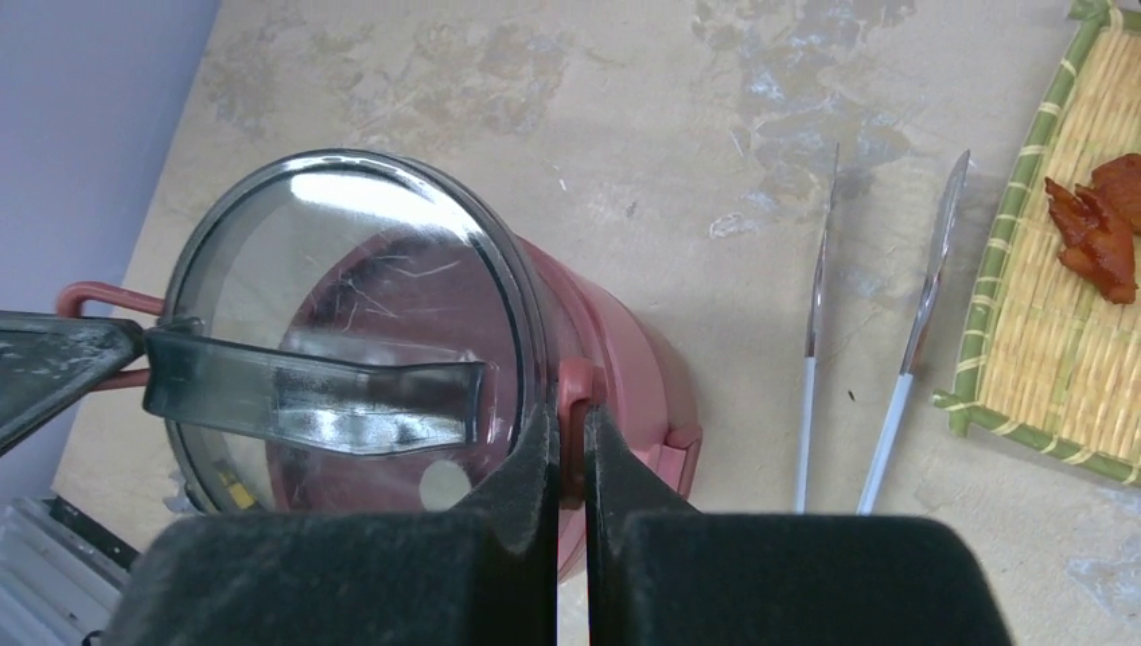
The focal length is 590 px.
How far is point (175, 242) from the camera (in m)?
0.529
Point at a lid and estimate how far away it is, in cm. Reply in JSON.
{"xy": [346, 389], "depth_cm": 16.0}
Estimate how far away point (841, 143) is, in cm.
33.0
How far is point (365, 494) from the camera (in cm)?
19.6
